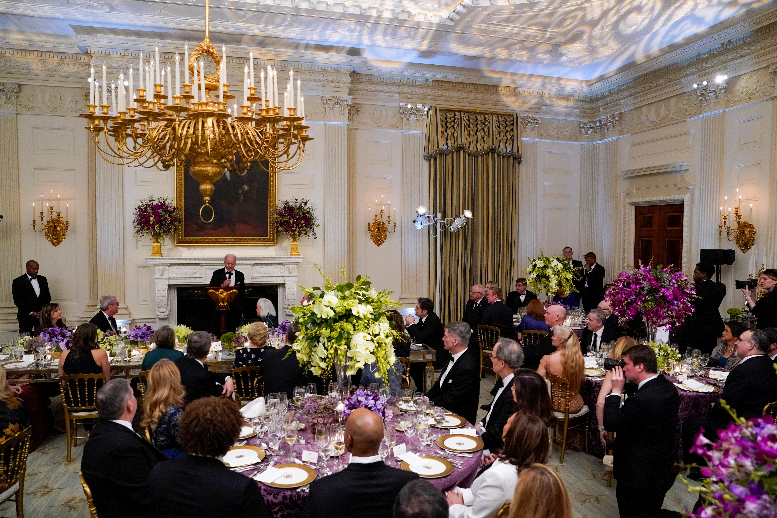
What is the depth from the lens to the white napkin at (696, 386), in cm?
478.9
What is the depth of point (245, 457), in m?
3.041
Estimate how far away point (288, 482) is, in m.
2.824
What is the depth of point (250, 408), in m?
3.660
